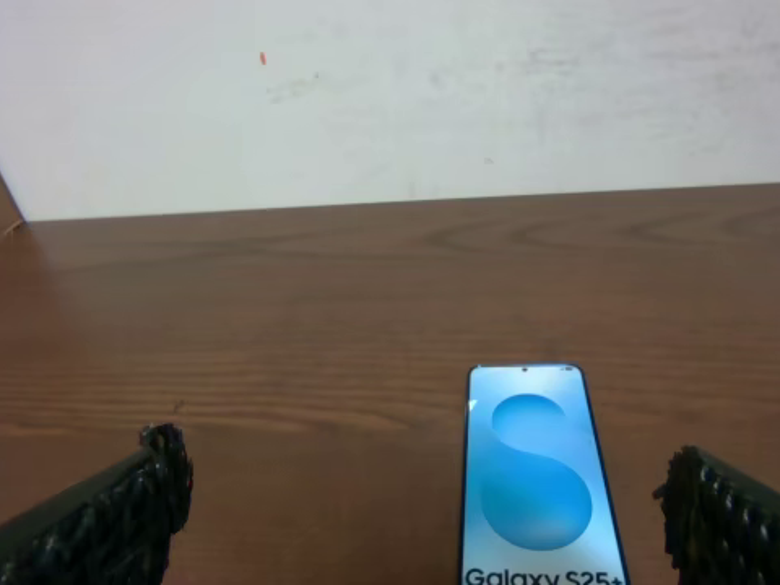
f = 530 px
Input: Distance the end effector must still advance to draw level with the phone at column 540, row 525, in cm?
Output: 10.7 centimetres
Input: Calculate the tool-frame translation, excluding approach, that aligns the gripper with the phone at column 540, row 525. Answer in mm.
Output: right: 55 millimetres; down: 139 millimetres
